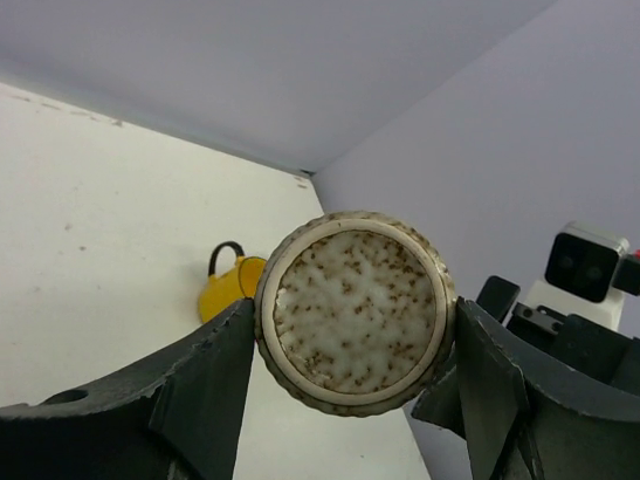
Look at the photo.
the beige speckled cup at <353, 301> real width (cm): 6.2
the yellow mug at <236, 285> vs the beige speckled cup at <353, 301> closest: beige speckled cup
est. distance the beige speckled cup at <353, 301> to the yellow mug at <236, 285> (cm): 43.6
